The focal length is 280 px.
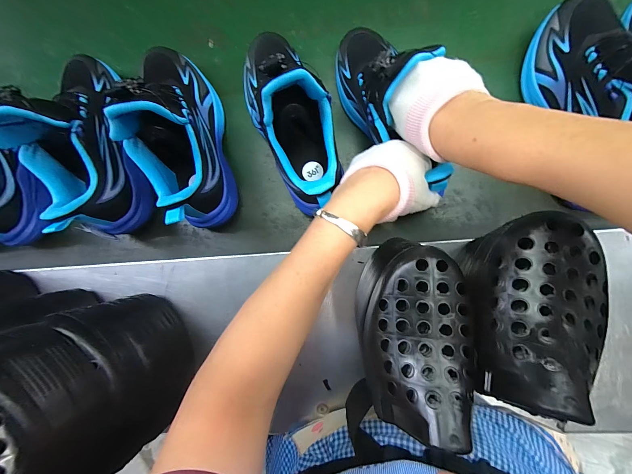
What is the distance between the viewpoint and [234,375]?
201 millimetres

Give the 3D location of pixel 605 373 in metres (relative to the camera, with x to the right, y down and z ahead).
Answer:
(0.347, 0.163, 0.331)

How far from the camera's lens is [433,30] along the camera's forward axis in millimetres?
399

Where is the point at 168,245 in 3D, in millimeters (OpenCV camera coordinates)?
(-223, 13, 420)

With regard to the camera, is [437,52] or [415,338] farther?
[437,52]

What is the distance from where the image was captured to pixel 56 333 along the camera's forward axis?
9.78 inches

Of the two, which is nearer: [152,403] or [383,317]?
[383,317]

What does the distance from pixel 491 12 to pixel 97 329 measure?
62.2cm

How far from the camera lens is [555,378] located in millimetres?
167

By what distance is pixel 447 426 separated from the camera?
186 mm

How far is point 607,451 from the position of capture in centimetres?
48.6

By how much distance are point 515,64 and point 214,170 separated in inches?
16.78

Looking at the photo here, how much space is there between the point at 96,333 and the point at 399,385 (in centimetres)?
28.3

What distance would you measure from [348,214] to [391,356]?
122 mm

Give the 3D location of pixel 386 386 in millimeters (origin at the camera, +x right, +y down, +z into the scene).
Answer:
(57, 122, 225)

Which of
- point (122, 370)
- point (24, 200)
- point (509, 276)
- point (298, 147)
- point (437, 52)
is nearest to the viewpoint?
point (509, 276)

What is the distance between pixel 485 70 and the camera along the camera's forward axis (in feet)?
1.26

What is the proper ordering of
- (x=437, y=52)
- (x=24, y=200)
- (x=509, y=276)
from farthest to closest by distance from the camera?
(x=24, y=200)
(x=437, y=52)
(x=509, y=276)

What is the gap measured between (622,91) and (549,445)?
1.216ft

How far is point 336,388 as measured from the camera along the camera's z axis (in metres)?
0.36

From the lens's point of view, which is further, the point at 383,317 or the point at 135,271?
the point at 135,271

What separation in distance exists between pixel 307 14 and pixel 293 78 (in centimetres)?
24.6

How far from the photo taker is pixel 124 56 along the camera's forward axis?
1.414 ft
